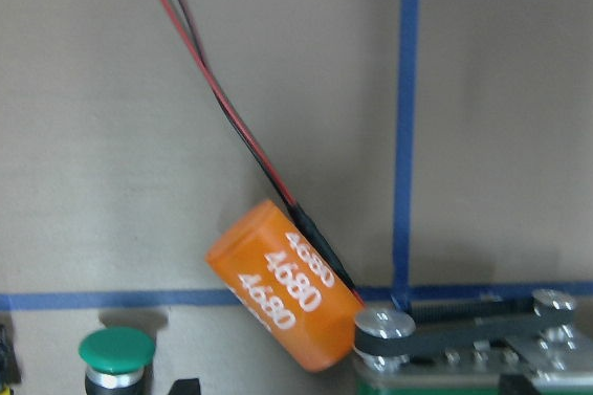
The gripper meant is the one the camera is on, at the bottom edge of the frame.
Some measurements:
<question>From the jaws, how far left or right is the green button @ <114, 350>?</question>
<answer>I'd say 11.4 cm left.</answer>
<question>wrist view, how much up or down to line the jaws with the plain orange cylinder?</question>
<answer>Move 2.8 cm up.</answer>
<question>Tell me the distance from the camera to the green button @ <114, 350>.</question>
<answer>It's about 25.3 cm away.</answer>
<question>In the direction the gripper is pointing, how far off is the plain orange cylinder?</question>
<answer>About 7.4 cm, forward only.</answer>
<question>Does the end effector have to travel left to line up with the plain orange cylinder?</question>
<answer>Yes.</answer>
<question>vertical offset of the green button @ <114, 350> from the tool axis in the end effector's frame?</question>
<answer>Move 2.4 cm down.</answer>
